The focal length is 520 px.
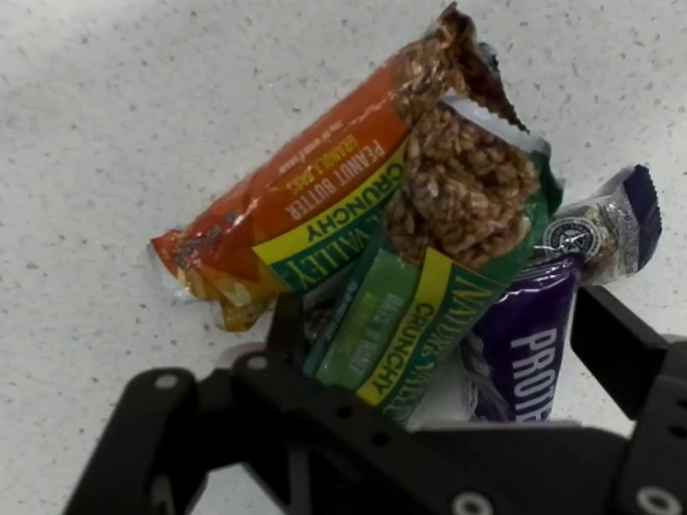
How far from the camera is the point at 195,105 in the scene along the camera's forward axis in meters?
0.164

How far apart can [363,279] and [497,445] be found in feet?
0.227

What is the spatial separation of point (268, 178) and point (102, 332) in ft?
0.301

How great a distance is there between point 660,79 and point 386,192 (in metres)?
0.112

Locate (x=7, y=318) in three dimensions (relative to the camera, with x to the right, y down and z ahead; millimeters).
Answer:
(-119, 22, 185)

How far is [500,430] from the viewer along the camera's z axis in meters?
0.094

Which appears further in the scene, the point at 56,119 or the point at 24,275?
the point at 24,275

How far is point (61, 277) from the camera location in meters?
0.182

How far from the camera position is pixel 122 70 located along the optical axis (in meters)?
0.156

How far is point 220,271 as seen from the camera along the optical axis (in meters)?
0.164

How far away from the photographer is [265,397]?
10.2 centimetres

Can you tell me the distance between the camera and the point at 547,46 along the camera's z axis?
0.173 metres

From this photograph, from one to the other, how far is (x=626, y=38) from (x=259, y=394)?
16.8 centimetres

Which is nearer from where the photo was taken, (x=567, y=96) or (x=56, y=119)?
(x=56, y=119)

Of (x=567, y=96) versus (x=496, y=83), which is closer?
(x=496, y=83)

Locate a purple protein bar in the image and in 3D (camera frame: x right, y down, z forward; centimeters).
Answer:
[519, 336], at (6.1, 2.7, 18.1)

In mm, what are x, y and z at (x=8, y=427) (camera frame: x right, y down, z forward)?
(-131, 67, 205)

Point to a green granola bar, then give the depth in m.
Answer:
(423, 322), 0.153 m

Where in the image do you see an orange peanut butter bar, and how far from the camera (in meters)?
(308, 187), 0.156 meters

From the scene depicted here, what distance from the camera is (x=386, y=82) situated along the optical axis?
153mm
